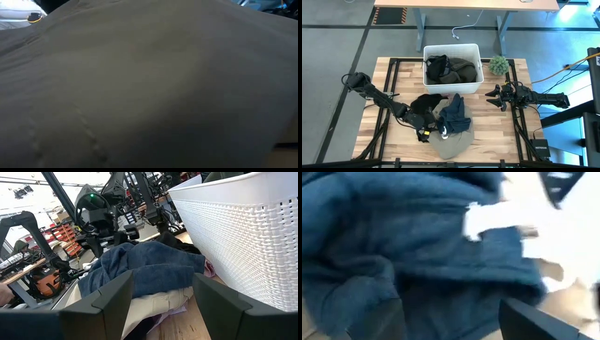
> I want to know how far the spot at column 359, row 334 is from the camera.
6.8 centimetres
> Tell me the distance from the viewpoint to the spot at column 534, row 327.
7.9 centimetres
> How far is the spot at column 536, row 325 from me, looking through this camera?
7.9 centimetres
